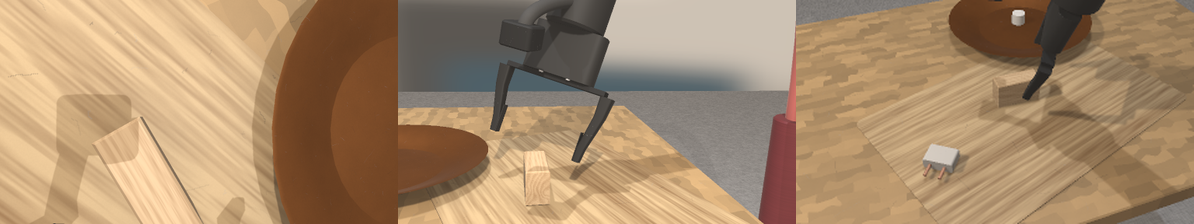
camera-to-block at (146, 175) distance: 120 mm
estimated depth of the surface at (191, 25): 165 mm
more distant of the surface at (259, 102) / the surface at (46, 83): the surface at (259, 102)
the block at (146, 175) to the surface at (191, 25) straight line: 100 mm
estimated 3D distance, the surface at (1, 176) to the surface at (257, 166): 155 mm
